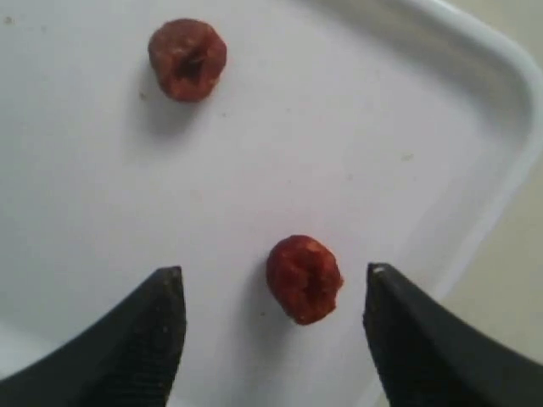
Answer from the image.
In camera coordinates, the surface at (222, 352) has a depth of 16.6cm.
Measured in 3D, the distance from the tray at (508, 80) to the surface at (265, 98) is 8.3cm.
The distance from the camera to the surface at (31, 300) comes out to 16.0cm.
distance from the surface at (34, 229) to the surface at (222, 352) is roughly 8.5cm
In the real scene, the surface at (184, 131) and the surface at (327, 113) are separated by 5.1cm, point to point.
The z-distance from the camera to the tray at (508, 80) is 14.4cm.
